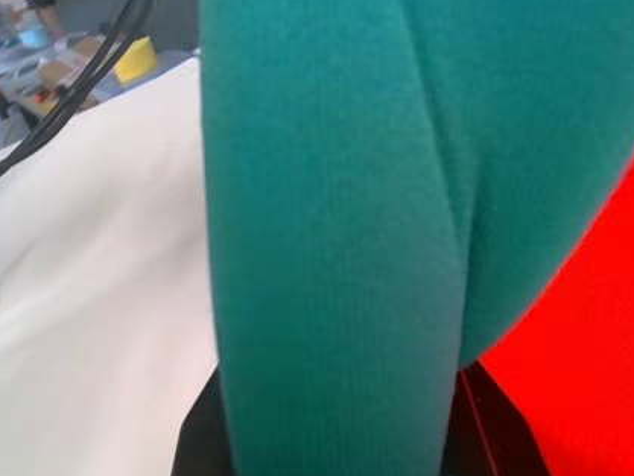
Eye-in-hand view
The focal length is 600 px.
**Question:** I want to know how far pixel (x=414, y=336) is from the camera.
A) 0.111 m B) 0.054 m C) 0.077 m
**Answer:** B

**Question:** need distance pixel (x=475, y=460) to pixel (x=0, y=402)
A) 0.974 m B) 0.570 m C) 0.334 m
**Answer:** C

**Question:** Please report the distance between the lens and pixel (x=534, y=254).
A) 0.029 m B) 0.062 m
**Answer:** B

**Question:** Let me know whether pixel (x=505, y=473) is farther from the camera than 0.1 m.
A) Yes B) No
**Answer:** B

